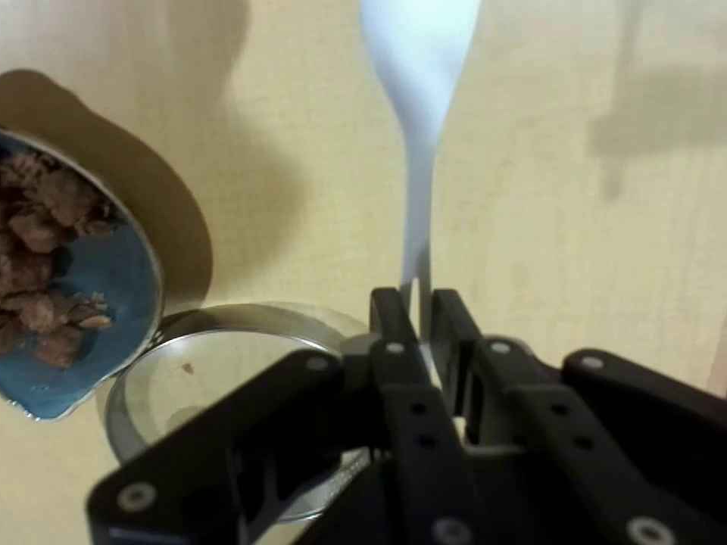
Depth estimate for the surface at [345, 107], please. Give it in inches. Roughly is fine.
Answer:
12 in
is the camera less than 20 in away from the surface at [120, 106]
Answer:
yes
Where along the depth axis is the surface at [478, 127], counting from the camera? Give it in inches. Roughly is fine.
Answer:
12 in
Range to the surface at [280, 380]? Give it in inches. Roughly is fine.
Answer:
4 in
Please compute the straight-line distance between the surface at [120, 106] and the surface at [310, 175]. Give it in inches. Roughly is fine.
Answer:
4 in
